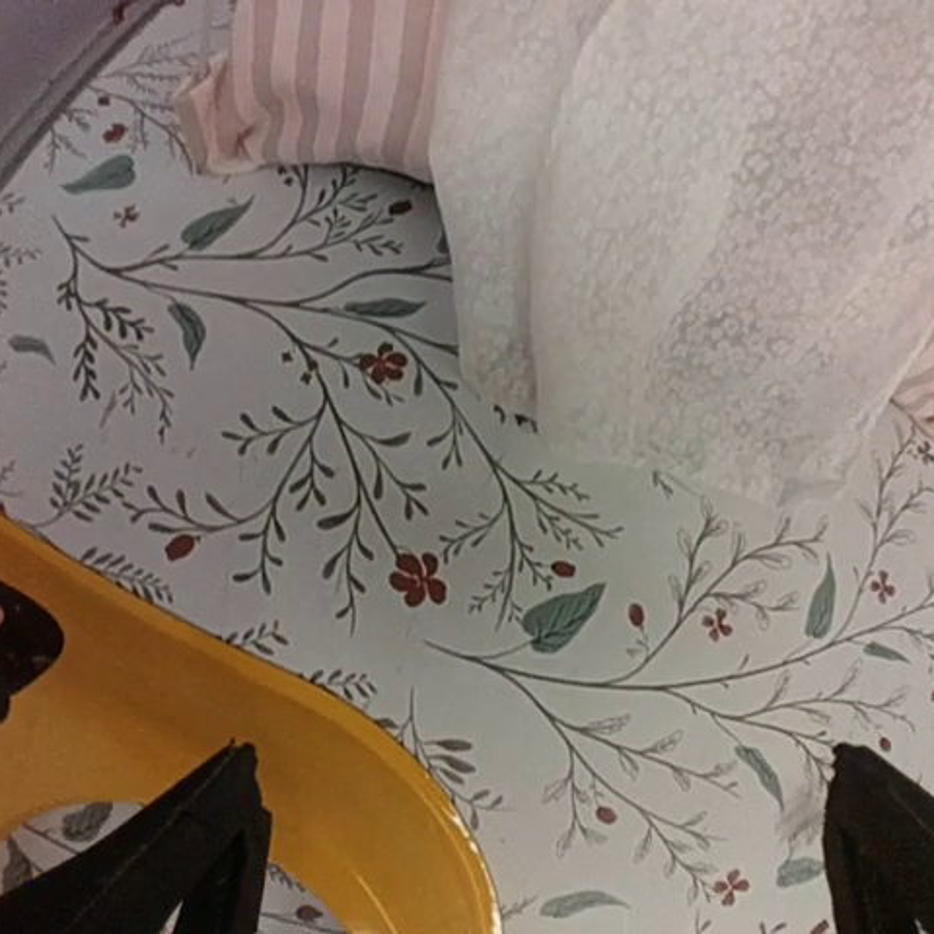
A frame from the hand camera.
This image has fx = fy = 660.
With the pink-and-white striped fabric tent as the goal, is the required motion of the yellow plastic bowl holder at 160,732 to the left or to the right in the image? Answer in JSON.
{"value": "right"}

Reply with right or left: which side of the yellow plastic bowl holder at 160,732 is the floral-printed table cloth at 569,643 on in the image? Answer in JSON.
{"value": "right"}

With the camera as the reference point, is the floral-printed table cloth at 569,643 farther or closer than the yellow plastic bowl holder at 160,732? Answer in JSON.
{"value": "farther"}

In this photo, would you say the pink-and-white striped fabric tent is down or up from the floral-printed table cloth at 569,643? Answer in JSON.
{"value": "up"}

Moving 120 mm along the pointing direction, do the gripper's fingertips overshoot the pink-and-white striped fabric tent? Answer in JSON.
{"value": false}

